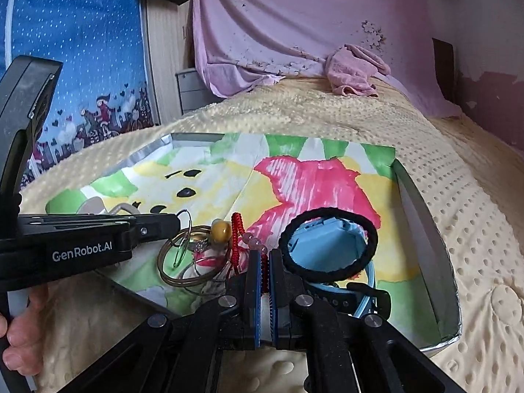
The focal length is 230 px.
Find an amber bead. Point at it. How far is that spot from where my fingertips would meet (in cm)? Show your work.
Where the fingertips would meet: at (262, 260), depth ≈ 12.9 cm
Amber bead: at (221, 232), depth ≈ 16.7 cm
Forward = object depth - fingertip depth = 16.7 - 12.9 = 3.8 cm
Right of the fingertips ≈ -3.0 cm
Down from the fingertips ≈ -1.1 cm
Distance = sqrt(forward^2 + right^2 + down^2) = sqrt(3.8^2 + (-3.0)^2 + (-1.1)^2) = 5.0 cm
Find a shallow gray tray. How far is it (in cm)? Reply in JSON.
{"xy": [428, 215], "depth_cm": 16.2}
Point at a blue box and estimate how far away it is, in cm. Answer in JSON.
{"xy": [328, 245], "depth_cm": 12.8}
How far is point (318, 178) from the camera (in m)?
0.263
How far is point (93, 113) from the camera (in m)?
0.705
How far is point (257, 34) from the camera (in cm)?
115.0
